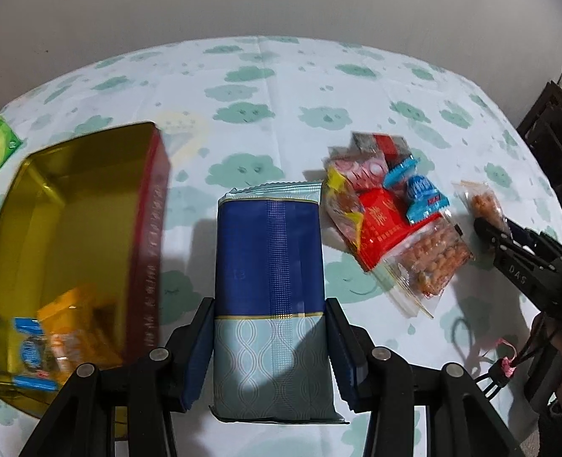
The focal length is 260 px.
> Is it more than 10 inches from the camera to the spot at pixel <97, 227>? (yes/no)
no
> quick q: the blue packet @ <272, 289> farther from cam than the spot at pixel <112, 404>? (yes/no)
yes
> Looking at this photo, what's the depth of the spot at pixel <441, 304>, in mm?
around 187 millimeters
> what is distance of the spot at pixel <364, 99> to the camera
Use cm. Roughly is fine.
around 32 centimeters
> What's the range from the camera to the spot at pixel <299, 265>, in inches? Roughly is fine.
around 5 inches
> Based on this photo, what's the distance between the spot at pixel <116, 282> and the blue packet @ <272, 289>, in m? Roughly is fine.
around 0.14 meters
